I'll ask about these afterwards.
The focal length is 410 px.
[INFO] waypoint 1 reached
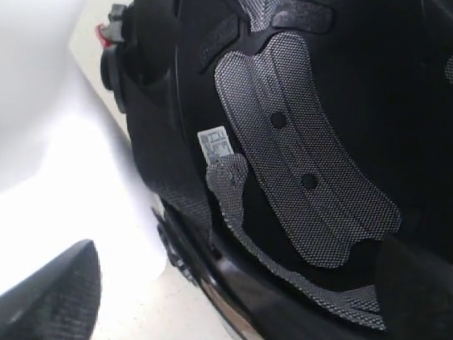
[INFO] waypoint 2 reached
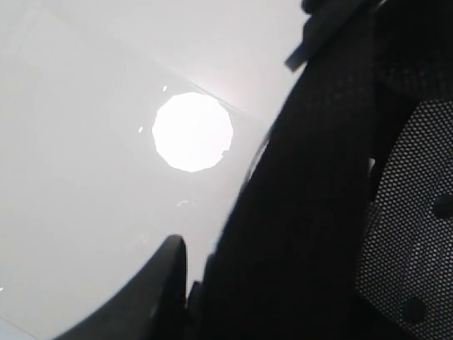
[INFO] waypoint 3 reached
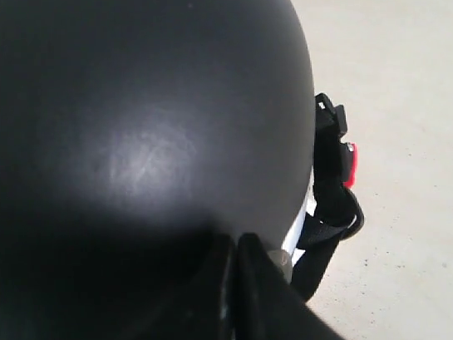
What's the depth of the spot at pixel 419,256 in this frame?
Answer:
about 388 millimeters
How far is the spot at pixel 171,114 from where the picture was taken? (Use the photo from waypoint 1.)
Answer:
about 168 millimeters
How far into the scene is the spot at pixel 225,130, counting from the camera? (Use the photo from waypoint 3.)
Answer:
about 120 millimeters
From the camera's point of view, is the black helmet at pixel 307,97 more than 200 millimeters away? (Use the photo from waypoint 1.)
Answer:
yes
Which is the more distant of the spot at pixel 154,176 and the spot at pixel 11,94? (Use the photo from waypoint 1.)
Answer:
the spot at pixel 11,94
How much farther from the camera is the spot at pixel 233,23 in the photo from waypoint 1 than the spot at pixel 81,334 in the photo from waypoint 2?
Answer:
189 millimeters
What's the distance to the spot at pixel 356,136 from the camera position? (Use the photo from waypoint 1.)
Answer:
about 296 millimeters
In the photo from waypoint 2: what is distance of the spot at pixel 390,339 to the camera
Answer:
about 70 millimeters
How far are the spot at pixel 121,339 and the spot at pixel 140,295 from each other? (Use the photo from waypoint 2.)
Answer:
about 16 millimeters
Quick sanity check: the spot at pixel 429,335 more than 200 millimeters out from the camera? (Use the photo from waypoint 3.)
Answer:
yes
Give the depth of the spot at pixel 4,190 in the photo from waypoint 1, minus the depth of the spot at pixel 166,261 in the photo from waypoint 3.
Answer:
151 millimeters
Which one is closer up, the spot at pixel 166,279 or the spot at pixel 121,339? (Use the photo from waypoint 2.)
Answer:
the spot at pixel 121,339
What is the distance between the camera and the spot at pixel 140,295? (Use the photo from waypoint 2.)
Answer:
about 85 millimeters
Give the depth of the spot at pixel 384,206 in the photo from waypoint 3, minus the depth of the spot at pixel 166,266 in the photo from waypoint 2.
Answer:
310 millimeters
